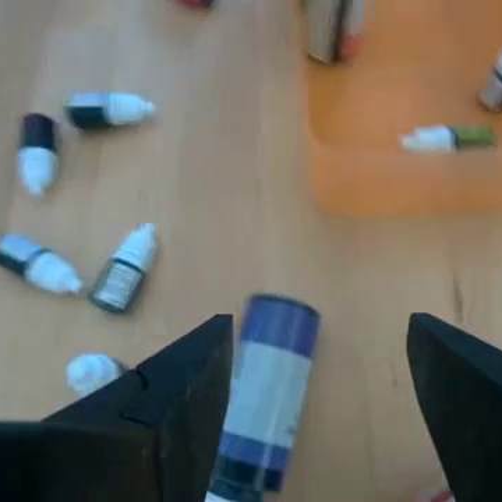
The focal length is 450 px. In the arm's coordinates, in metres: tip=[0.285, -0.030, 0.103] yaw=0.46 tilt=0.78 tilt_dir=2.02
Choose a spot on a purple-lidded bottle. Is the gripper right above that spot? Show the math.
Purple-lidded bottle: at (267, 391)
Spot straight below the gripper: (292, 386)
Gap right in the image ≈ -0.010 m
Gap up in the image ≈ -0.002 m
Image right, in the arm's axes = (cos(yaw), sin(yaw)) = (cos(0.46), sin(0.46)) = (0.896, 0.444)
Image up, in the arm's axes = (-sin(yaw), cos(yaw)) = (-0.444, 0.896)
Move = gap right × image right + gap up × image up = -0.010 × (0.896, 0.444) + (-0.002) × (-0.444, 0.896) = (-0.008, -0.006) m
Target = tip + move = (0.285, -0.030) + (-0.008, -0.006) = (0.277, -0.036) m
Distance to move = √((-0.008)² + (-0.006)²) = 0.010 m
Lined up (within 0.02 m)? 0.010 < 0.02, so yes
